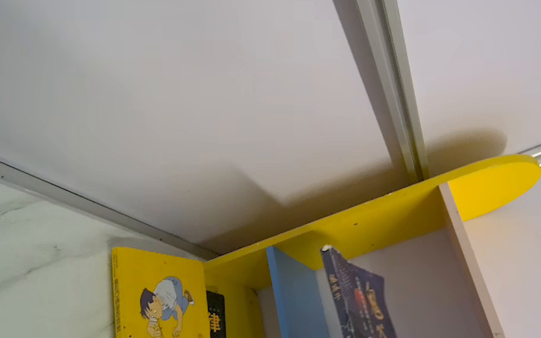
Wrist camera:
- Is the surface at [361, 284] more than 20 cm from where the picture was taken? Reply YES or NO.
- YES
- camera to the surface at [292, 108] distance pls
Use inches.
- 18.2 in
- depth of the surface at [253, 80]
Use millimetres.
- 413 mm
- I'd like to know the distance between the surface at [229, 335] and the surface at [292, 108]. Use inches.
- 15.7 in
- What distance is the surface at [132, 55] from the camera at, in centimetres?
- 36.3 cm
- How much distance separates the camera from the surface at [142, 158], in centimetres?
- 48.8 cm
